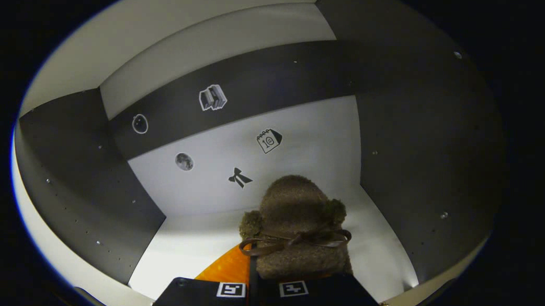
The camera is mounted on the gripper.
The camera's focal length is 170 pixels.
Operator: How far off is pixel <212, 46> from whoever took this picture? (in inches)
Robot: 8.4 inches.
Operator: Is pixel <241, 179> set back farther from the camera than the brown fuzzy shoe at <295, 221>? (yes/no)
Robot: Yes.
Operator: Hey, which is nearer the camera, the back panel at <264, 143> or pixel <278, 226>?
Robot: I'd say pixel <278, 226>.
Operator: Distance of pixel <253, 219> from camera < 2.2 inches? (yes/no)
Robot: No.
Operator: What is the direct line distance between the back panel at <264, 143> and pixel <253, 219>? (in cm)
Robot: I'd say 17.8 centimeters.
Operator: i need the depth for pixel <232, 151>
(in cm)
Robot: About 29.3 centimeters.
